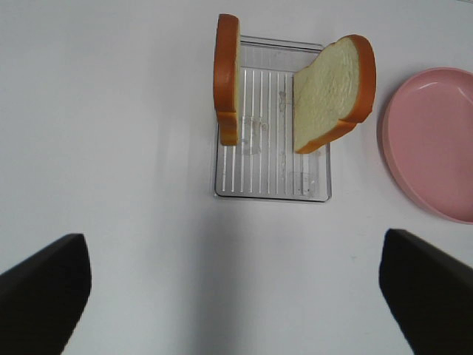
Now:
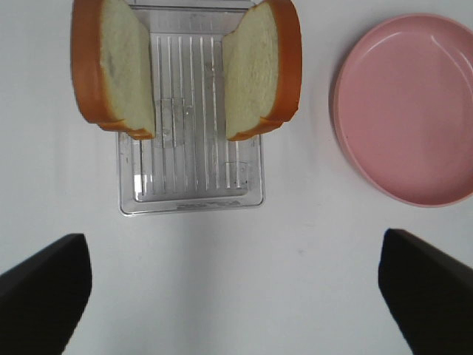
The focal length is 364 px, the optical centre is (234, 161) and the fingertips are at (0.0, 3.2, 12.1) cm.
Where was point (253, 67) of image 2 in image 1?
[331, 85]
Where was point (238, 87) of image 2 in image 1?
[312, 105]
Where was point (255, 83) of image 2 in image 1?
[333, 96]
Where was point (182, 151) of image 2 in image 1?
[258, 159]
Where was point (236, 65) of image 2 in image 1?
[310, 89]
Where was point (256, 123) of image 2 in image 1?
[332, 126]
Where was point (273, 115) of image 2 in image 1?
[351, 115]
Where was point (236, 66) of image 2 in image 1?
[311, 89]
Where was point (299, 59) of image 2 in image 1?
[373, 74]
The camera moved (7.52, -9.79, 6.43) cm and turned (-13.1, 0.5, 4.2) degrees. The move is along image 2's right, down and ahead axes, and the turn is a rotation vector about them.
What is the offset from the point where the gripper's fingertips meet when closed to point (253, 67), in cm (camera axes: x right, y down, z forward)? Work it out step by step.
In image 1: (331, 85)
Lens distortion: small
Without the rotation = (331, 85) rotated by (13.1, -0.5, -4.2) degrees = (326, -15)
Shift in y = -15 − 67 = -82 px
Pixels from centre = -15 − 161 = -176 px
Depth = (focal length × move down − pixels from centre × move ahead) / shift = (364 × (-9.79) − (-176) × 6.43) / (-82) = (-3563.56 − (-1131.68)) / (-82) = -2431.88 / (-82) = 29.7 cm
Right of the camera = (x − centre x) × depth / focal length = (253 − 234) × 29.7 / 364 = 1.6 cm
Down from the camera = (y − centre y) × depth / focal length = (67 − 161) × 29.7 / 364 = -7.7 cm
From the fingertips = (right, down, depth) − fingertips = (1.6, -7.7, 29.7) − (0.0, 3.2, 12.1) = (1.6, -10.9, 17.6) cm
Between the fingers? no
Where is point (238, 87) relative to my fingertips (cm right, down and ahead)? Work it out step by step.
In image 1: (312, 105)
Lens distortion: small
Without the rotation = (312, 105) rotated by (13.1, -0.5, -4.2) degrees = (306, 9)
Shift in y = 9 − 87 = -78 px
Pixels from centre = 9 − 161 = -152 px
Depth = (focal length × move down − pixels from centre × move ahead) / shift = (364 × (-9.79) − (-152) × 6.43) / (-78) = (-3563.56 − (-977.36)) / (-78) = -2586.2 / (-78) = 33.2 cm
Right of the camera = (x − centre x) × depth / focal length = (238 − 234) × 33.2 / 364 = 0.4 cm
Down from the camera = (y − centre y) × depth / focal length = (87 − 161) × 33.2 / 364 = -6.7 cm
From the fingertips = (right, down, depth) − fingertips = (0.4, -6.7, 33.2) − (0.0, 3.2, 12.1) = (0.4, -9.9, 21.1) cm
Between the fingers? no
